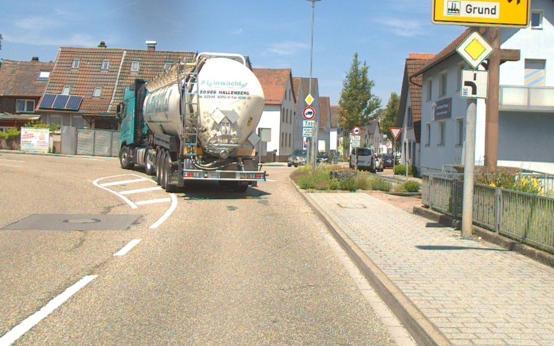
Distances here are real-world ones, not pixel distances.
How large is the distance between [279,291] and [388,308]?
125 cm

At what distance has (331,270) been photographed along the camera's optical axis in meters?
8.45

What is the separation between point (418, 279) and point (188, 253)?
144 inches

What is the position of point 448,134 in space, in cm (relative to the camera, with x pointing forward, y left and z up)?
(3605, -897, 191)

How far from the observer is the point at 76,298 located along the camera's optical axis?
685 centimetres

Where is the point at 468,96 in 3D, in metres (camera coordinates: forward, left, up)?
(10.49, -2.92, 1.11)

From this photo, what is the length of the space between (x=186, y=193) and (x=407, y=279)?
45.6 feet

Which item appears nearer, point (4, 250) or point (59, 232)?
point (4, 250)

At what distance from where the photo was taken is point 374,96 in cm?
5097

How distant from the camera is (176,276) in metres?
8.11

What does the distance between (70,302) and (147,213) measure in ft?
28.1

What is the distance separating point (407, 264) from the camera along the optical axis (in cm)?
828

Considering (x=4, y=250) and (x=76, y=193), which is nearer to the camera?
(x=4, y=250)

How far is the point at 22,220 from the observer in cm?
1368

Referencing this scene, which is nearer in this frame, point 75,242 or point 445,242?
point 445,242

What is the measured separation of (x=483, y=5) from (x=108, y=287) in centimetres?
678

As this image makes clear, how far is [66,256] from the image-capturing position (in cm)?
950

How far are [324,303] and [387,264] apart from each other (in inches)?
69.7

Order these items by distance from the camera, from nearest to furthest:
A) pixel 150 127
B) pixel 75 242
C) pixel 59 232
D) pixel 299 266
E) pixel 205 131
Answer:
1. pixel 299 266
2. pixel 75 242
3. pixel 59 232
4. pixel 205 131
5. pixel 150 127

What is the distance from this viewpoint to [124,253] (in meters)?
9.76

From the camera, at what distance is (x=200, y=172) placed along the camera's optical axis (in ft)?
59.8

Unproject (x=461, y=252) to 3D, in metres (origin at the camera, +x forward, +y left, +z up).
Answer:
(9.18, -2.44, -1.00)

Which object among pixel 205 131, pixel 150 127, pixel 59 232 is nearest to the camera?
pixel 59 232
